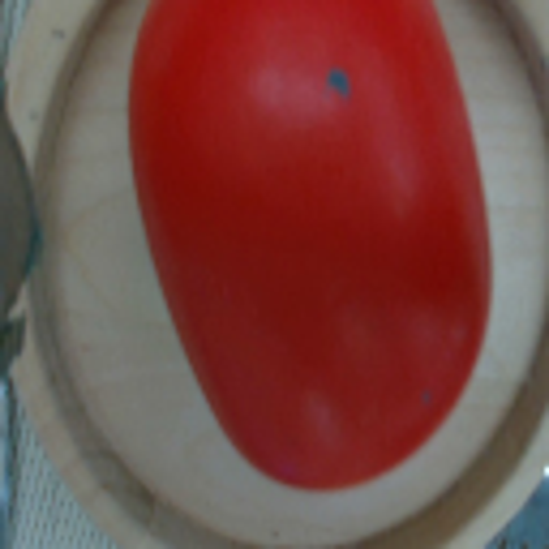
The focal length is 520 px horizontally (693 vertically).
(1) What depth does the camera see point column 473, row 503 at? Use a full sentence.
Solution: The range from the camera to point column 473, row 503 is 126mm.
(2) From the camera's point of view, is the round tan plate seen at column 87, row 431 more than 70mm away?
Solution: Yes
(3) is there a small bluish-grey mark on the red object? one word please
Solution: yes
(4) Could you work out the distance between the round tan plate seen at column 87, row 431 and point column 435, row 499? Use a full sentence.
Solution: The real-world distance between the round tan plate seen at column 87, row 431 and point column 435, row 499 is approximately 86mm.
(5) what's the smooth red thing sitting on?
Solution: a round, pale plate
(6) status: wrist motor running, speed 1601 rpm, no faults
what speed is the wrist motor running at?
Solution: 1601 rpm
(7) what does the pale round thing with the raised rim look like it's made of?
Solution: wood
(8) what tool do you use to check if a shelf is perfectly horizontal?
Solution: a spirit level
